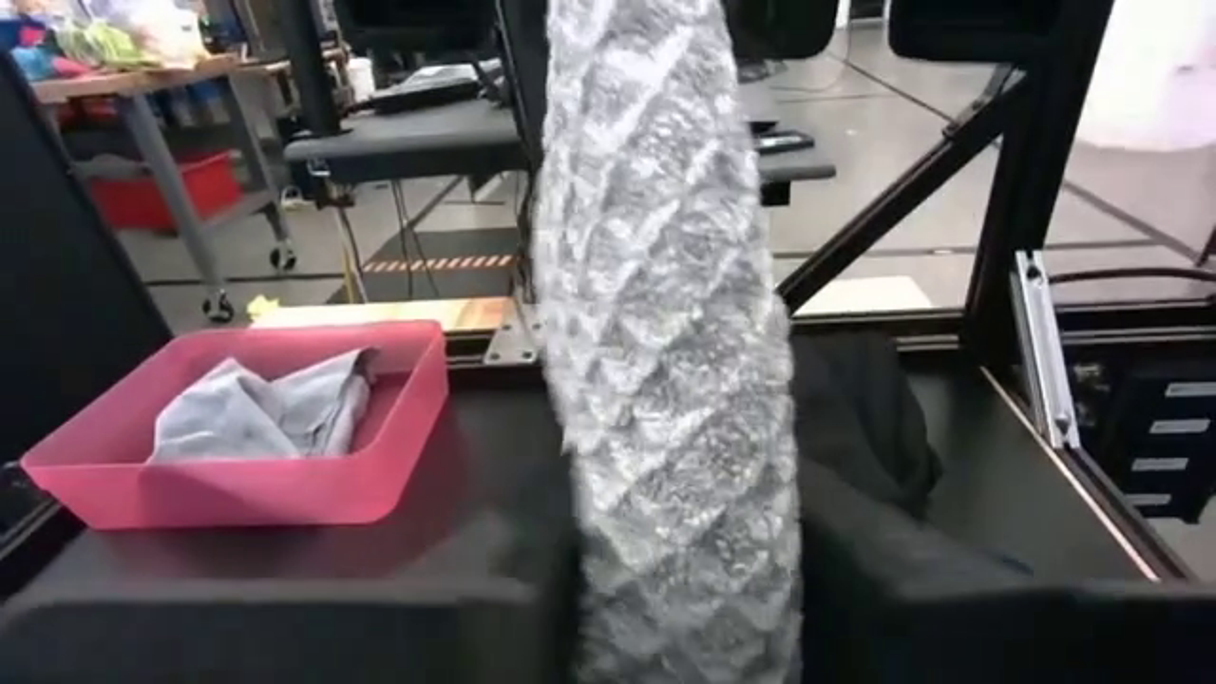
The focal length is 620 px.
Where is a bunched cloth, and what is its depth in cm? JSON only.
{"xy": [675, 589], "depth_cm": 6.9}
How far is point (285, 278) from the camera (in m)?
3.01
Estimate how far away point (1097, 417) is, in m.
0.55
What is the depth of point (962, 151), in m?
0.45
